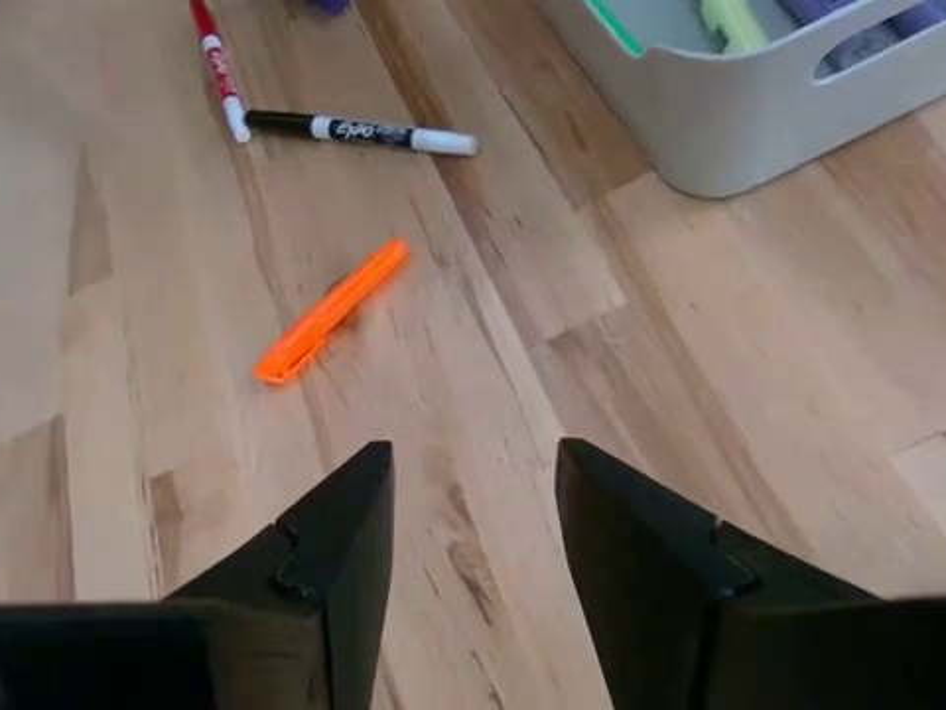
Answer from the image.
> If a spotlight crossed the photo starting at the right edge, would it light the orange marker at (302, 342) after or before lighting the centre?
After
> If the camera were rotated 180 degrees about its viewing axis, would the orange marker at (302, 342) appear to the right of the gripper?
Yes
